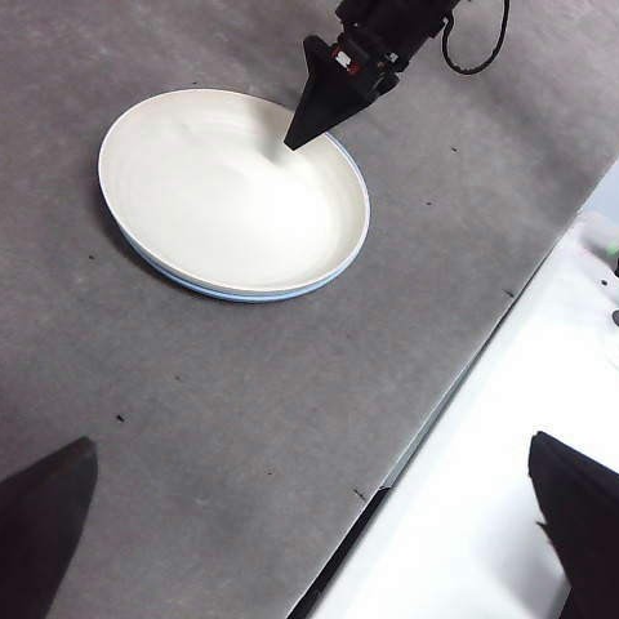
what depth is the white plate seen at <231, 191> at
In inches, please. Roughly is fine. Approximately 18 inches.
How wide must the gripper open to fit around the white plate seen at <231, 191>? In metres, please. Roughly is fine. 0.20 metres wide.
